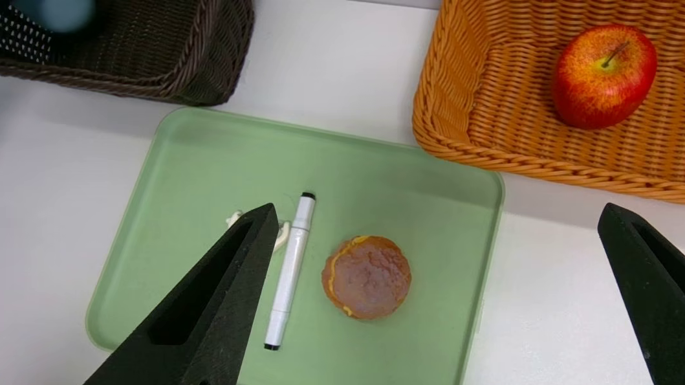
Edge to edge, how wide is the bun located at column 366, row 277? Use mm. Somewhere near 72 mm.
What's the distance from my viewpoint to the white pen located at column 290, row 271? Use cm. 40.2 cm or so.
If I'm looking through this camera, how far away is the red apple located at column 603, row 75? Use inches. Close to 12.9 in.
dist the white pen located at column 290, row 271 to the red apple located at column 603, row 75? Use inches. My estimate is 12.5 in.
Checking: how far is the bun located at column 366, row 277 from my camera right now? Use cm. Maybe 34.4 cm.
